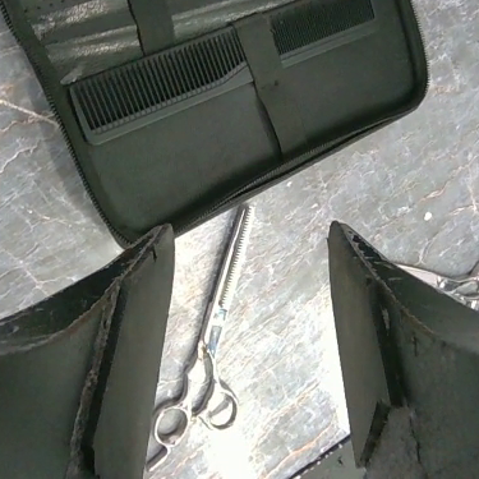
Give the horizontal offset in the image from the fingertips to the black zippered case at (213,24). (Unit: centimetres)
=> 2.0 cm left.
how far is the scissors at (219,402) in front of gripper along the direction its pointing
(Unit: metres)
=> 0.009 m.
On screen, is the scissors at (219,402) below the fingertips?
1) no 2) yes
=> 2
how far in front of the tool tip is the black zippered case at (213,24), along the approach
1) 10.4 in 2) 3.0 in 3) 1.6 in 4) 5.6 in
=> 4
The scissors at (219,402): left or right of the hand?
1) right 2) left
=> 2
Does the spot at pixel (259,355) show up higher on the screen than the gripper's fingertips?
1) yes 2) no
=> 2
